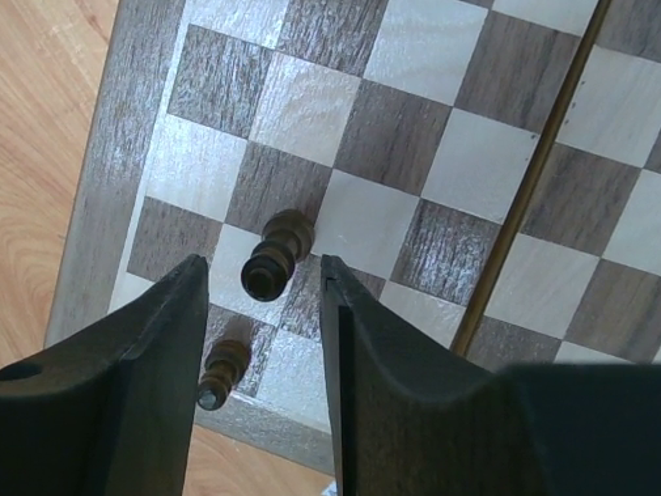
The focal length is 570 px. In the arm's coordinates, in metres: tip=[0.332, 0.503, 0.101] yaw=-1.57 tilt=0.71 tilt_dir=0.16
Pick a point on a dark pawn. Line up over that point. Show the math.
Dark pawn: at (284, 245)
Going straight down, the gripper lands at: (265, 263)
Offset right in the image ~ 0.002 m
Offset up in the image ~ 0.001 m
Image right, in the arm's axes = (cos(yaw), sin(yaw)) = (cos(-1.57), sin(-1.57)) = (0.001, -1.000)
Image up, in the arm's axes = (-sin(yaw), cos(yaw)) = (1.000, 0.001)
Move = offset right * image right + offset up * image up = 0.002 * (0.001, -1.000) + 0.001 * (1.000, 0.001) = (0.001, -0.002) m
Goal = tip + move = (0.332, 0.503) + (0.001, -0.002) = (0.333, 0.501) m
Distance to move = sqrt(0.001**2 + (-0.002)**2) = 0.002 m
Lined up before the move (within 0.02 m)? 0.002 < 0.02, so yes
